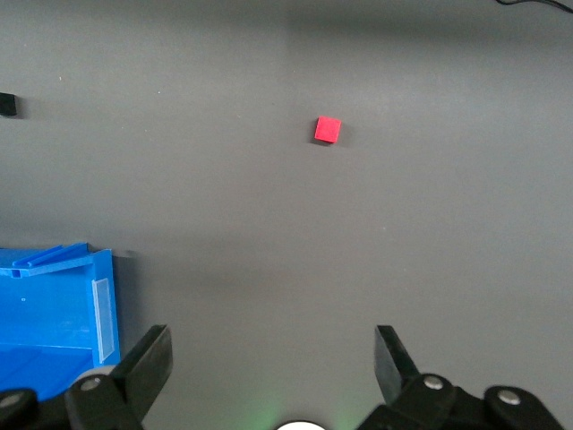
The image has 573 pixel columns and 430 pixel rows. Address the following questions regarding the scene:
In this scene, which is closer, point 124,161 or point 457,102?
point 457,102

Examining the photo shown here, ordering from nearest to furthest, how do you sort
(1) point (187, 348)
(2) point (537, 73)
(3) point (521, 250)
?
(2) point (537, 73), (3) point (521, 250), (1) point (187, 348)

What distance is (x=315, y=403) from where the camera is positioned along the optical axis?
0.695m

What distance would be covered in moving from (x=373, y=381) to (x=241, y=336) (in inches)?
10.77

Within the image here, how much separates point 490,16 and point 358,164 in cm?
29.7

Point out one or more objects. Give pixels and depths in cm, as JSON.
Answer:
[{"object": "red cube", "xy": [328, 130], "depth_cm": 54.8}, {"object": "black cube", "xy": [7, 104], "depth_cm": 60.2}]

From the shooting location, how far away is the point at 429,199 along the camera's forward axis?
59.4 centimetres

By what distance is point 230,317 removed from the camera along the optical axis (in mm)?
670

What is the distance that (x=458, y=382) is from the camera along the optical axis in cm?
66.1

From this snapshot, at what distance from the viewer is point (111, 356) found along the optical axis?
65.0 cm

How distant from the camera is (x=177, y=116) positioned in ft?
1.964

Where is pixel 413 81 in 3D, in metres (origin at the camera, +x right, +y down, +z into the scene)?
(0.201, -0.217, 0.557)

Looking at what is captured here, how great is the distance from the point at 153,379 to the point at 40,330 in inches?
29.65

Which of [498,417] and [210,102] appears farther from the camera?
[210,102]

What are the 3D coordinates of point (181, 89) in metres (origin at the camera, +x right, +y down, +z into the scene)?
(-0.183, -0.217, 0.588)

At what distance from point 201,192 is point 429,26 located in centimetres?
46.2

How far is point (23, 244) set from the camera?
2.208ft

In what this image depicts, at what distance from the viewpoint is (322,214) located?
24.17 inches
